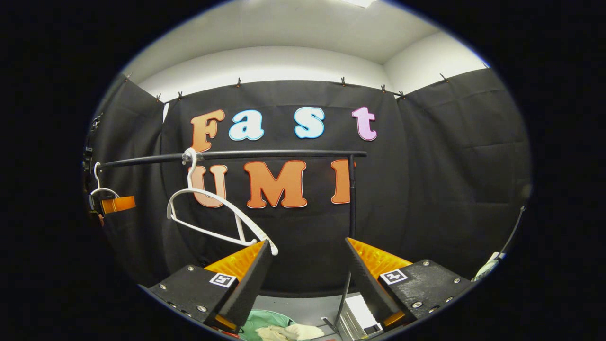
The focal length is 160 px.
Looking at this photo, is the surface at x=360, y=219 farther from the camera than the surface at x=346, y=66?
no

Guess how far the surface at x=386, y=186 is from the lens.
~1011 mm

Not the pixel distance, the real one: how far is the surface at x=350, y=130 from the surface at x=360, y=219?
~735 mm

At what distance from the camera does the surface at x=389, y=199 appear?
~1011 mm

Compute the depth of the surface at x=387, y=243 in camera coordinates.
~1008 mm

